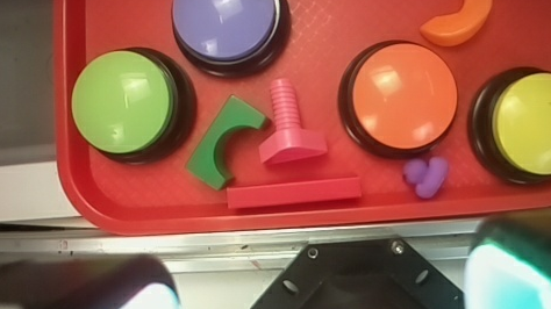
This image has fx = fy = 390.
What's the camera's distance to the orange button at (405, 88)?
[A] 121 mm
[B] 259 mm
B
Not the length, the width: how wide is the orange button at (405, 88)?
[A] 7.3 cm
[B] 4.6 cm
A
